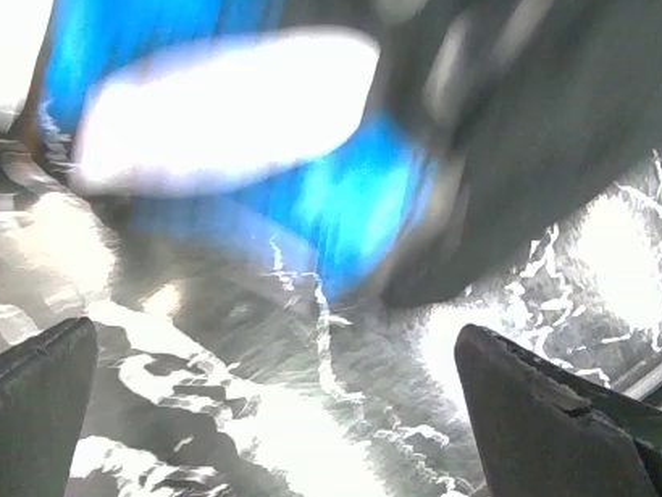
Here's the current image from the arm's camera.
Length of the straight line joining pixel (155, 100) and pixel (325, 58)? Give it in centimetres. 5.9 cm
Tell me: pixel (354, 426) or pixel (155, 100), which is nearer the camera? pixel (155, 100)
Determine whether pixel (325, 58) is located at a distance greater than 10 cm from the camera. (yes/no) yes
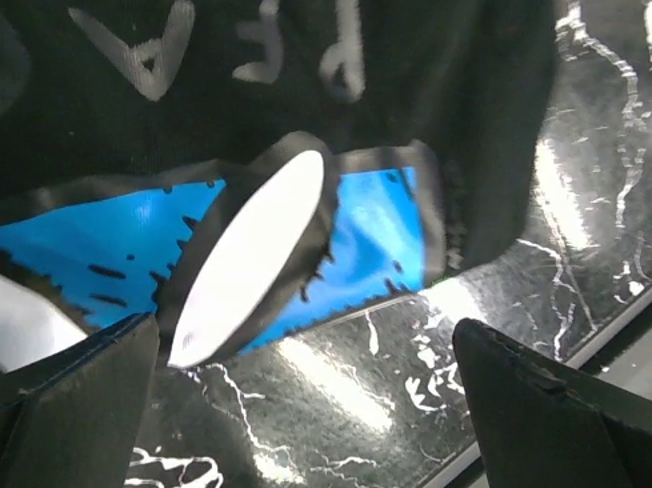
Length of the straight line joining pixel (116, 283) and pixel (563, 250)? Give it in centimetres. 21.7 cm
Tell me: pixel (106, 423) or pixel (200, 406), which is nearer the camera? pixel (106, 423)
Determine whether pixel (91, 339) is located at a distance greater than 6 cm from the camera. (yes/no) yes
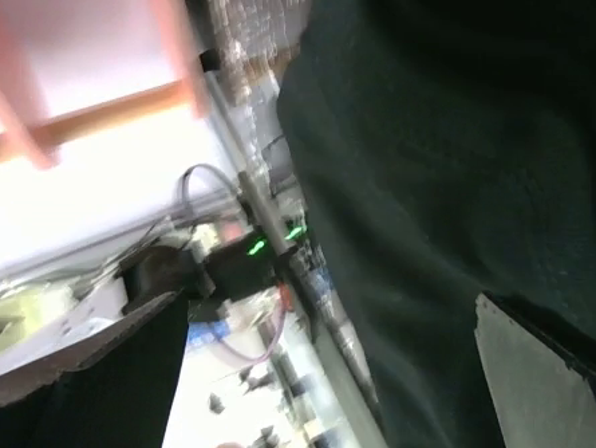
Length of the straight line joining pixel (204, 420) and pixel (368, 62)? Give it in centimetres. 305.5 cm
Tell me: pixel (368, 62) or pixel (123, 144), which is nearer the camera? pixel (368, 62)
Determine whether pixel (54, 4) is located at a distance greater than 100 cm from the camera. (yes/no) no
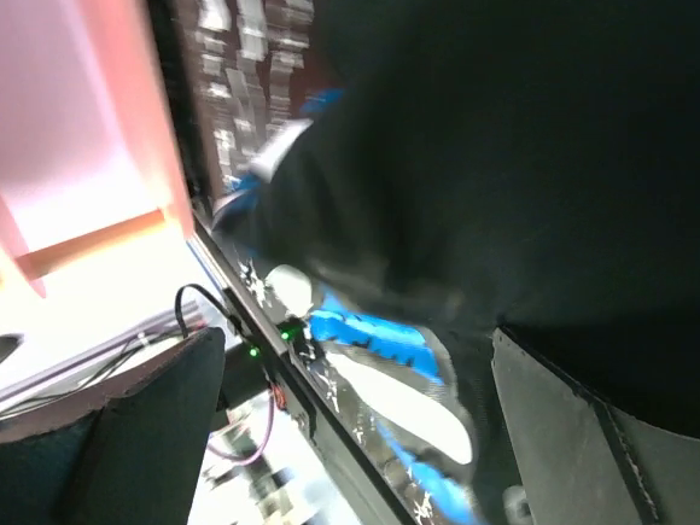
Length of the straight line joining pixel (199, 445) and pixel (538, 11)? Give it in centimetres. 13.6 cm
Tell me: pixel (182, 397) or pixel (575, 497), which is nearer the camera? pixel (575, 497)
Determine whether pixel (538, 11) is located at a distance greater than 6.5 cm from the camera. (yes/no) yes
